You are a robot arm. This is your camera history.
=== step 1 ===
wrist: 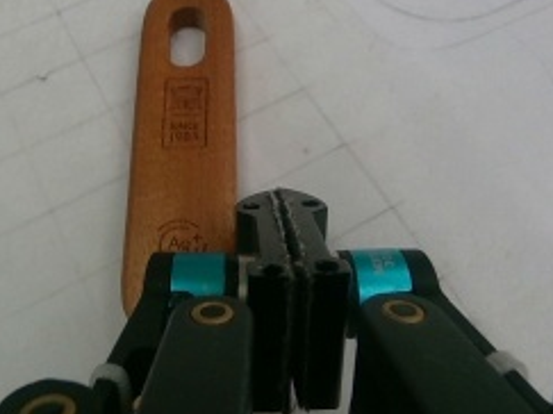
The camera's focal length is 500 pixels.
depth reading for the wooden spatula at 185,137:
11.3 cm
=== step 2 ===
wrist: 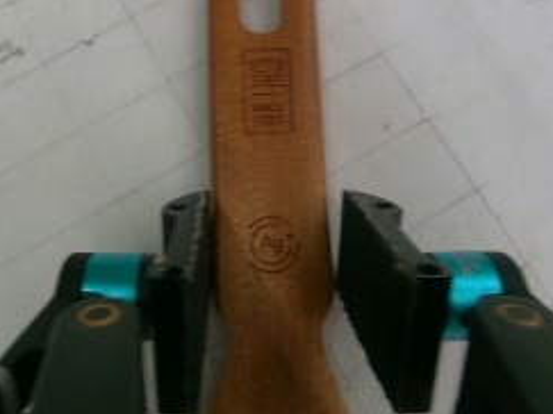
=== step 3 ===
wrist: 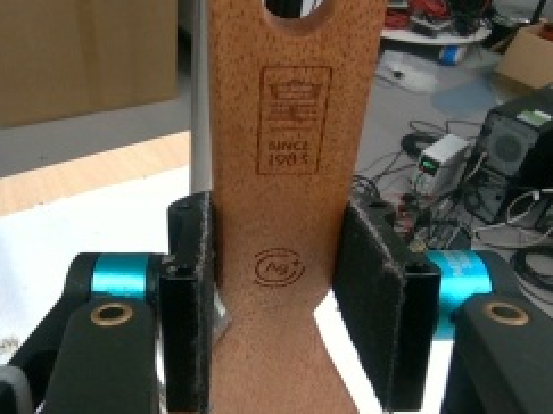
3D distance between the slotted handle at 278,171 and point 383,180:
181.6 cm
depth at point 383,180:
186.1 cm
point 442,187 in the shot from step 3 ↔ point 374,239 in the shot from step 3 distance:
176.6 cm
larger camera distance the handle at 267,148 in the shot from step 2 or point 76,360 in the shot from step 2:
The handle at 267,148 in the shot from step 2
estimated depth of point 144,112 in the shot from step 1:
11.6 cm
